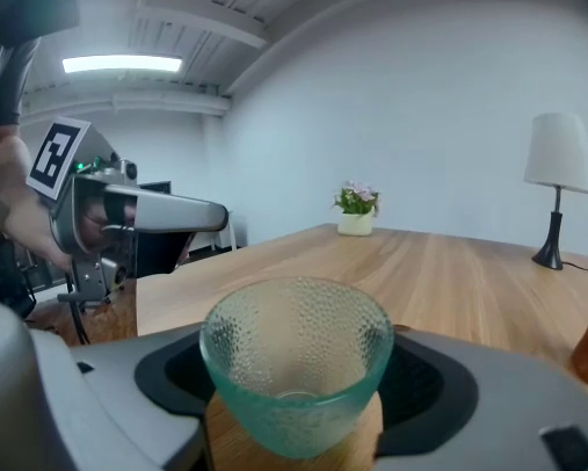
Tell me the distance from the viewpoint to the spot at column 440, row 302. Give it in metres. Answer in a sentence.
The camera is separated from the spot at column 440, row 302 by 0.19 m.
checking depth order, the spot at column 191, row 160 or the spot at column 180, row 102 nearer the camera? Answer in a sentence.
In the depth comparison of the spot at column 191, row 160 and the spot at column 180, row 102, the closer one is the spot at column 180, row 102.
How far away from the viewer does the spot at column 258, row 182 sit in metres? Answer in a sentence.
The distance between the lens and the spot at column 258, row 182 is 1.91 m.
Not the pixel distance, the real one: how far is the spot at column 392, row 91 from the spot at column 191, row 160 in metres? Answer in a sentence.
Going straight from the spot at column 392, row 91 to the spot at column 191, row 160 covers 2.71 m.
How far from the camera would you say the spot at column 317, row 159 is in metres? Answer in a sentence.
The z-distance from the camera to the spot at column 317, row 159 is 1.33 m.
Does the spot at column 363, row 222 appear closer to the camera than the spot at column 392, row 91 in this picture? Reply YES or NO.
YES
Between the spot at column 180, row 102 and the spot at column 258, row 182, what's the distance in metres? Answer in a sentence.
The distance of the spot at column 180, row 102 from the spot at column 258, row 182 is about 1.42 m.
